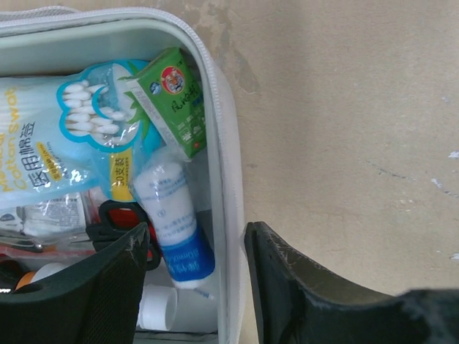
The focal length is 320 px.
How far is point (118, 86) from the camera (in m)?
0.193
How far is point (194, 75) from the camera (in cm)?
18.6
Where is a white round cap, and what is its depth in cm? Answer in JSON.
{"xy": [158, 307], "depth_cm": 20.8}
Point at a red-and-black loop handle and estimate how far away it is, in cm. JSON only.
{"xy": [119, 216], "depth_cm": 21.7}
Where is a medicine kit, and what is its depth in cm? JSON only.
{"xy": [228, 183], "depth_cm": 15.3}
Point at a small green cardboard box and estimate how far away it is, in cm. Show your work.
Pixel: (178, 99)
Edge pixels: (148, 64), (203, 148)
Apparent size = √((203 − 148)² + (148 − 64)²) = 100 px
Actual size ≈ 5.5 cm
Depth = focal length × actual size ÷ apparent size = 320 × 5.5 ÷ 100 = 17.6 cm
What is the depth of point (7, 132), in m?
0.198
